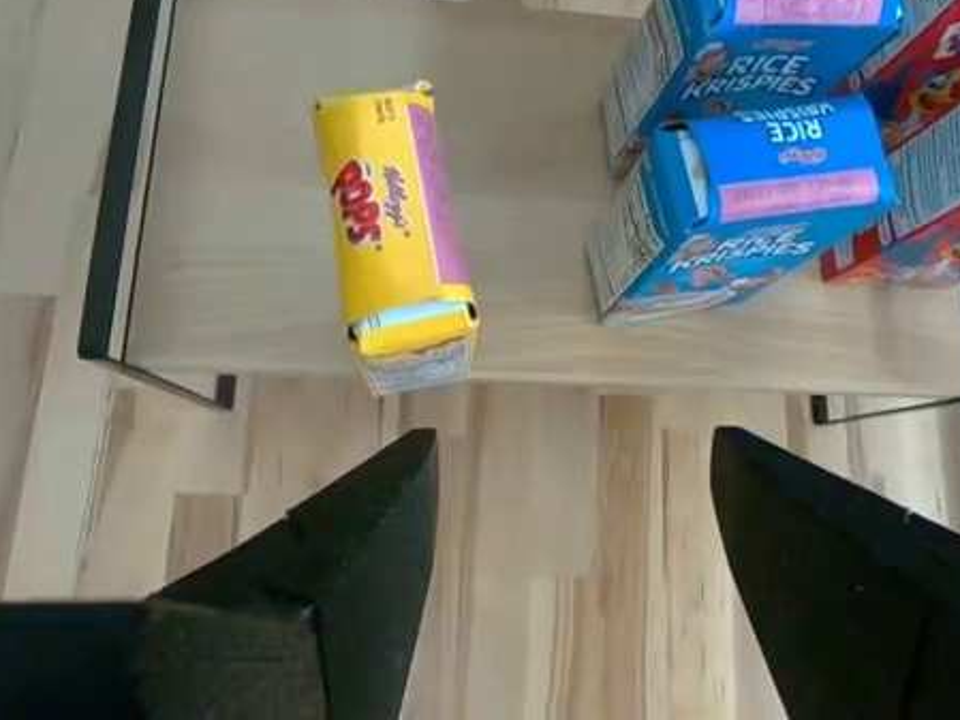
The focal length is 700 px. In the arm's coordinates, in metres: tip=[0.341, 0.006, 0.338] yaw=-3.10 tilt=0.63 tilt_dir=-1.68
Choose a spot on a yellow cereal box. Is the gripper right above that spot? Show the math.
Yellow cereal box: pixel (394, 229)
Spot straight below the gripper: (478, 508)
Gap right in the image ~ -0.037 m
Gap up in the image ~ 0.067 m
Image right, in the arm's axes = (cos(yaw), sin(yaw)) = (cos(-3.10), sin(-3.10)) = (-0.999, -0.042)
Image up, in the arm's axes = (-sin(yaw), cos(yaw)) = (0.042, -0.999)
Move = gap right * image right + gap up * image up = -0.037 * (-0.999, -0.042) + 0.067 * (0.042, -0.999) = (0.040, -0.065) m
Goal = tip + move = (0.341, 0.006) + (0.040, -0.065) = (0.381, -0.059) m
Length of the move = sqrt(0.040**2 + (-0.065)**2) = 0.076 m
Lined up (within 0.02 m)? 0.076 >= 0.02, so no
